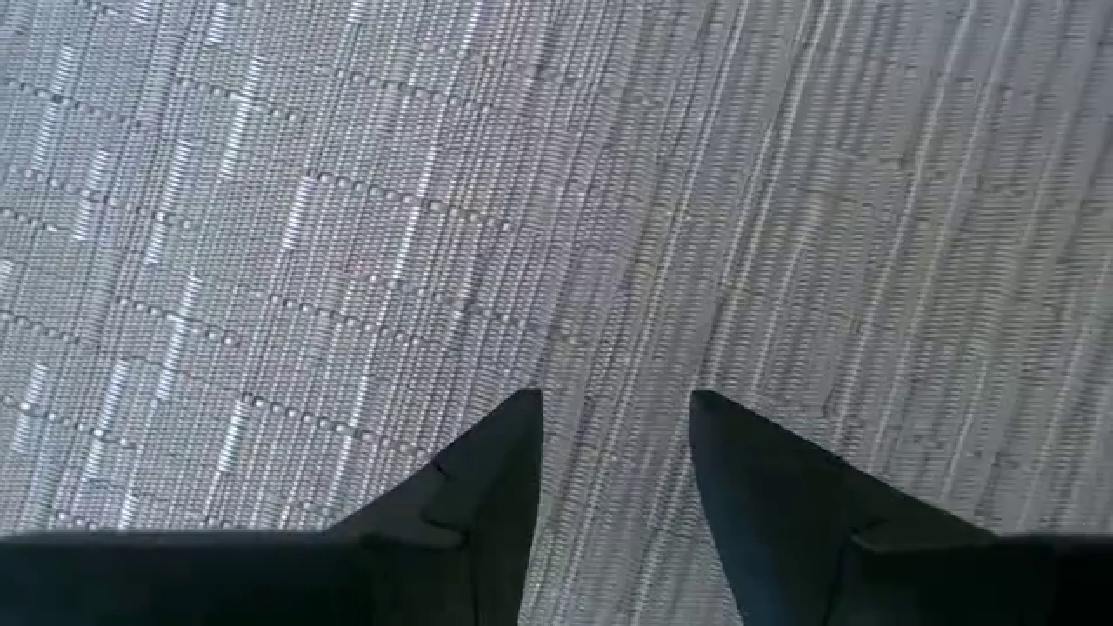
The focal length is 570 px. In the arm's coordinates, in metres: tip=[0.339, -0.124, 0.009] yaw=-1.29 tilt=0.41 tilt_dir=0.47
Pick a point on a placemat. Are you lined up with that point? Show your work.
Placemat: pixel (520, 207)
Where the gripper would land: (612, 405)
Offset right in the picture ≈ -0.022 m
Offset up in the picture ≈ 0.047 m
Picture right, in the arm's axes = (cos(yaw), sin(yaw)) = (cos(-1.29), sin(-1.29)) = (0.277, -0.961)
Picture up, in the arm's axes = (-sin(yaw), cos(yaw)) = (0.961, 0.277)
Move = offset right * picture right + offset up * picture up = -0.022 * (0.277, -0.961) + 0.047 * (0.961, 0.277) = (0.039, 0.034) m
Target = tip + move = (0.339, -0.124) + (0.039, 0.034) = (0.378, -0.090) m
Length of the move = sqrt(0.039^2 + 0.034^2) = 0.052 m
Lined up (within 0.02 m)? 0.052 >= 0.02, so no
